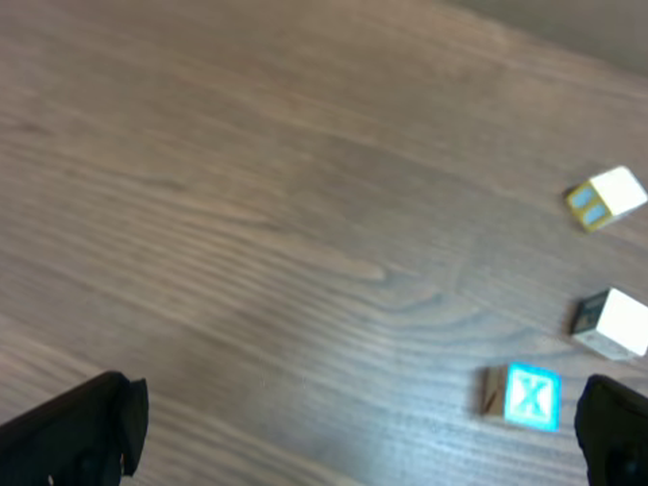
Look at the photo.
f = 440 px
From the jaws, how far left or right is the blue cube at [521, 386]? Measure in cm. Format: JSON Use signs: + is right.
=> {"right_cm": 9.6}
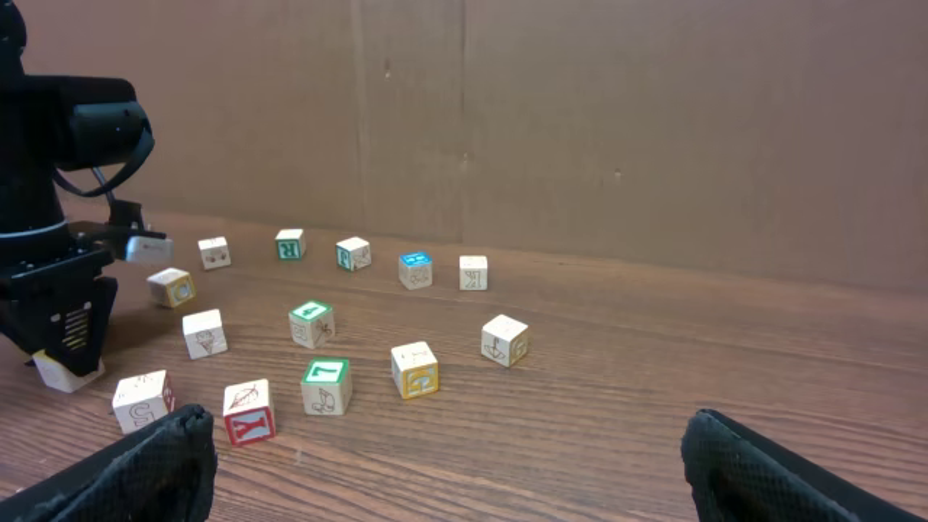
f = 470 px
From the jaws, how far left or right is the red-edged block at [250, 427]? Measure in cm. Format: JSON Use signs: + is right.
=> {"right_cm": -14.6}
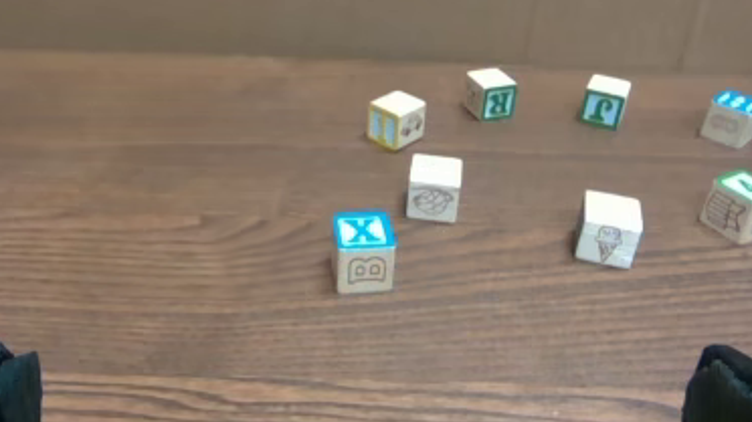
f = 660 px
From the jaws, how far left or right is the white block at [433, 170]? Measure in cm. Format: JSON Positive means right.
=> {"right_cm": 5.6}
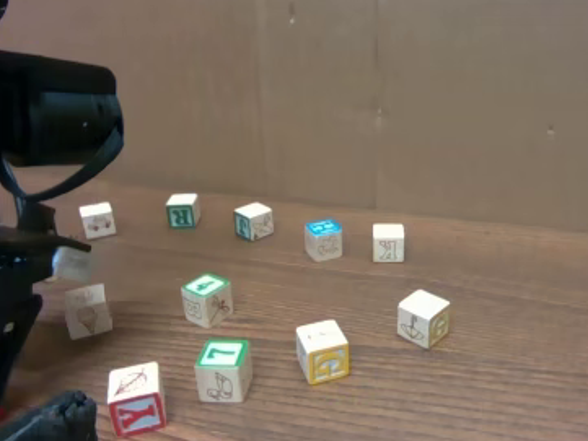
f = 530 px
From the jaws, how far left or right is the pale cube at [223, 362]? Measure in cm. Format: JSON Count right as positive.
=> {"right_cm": -9.9}
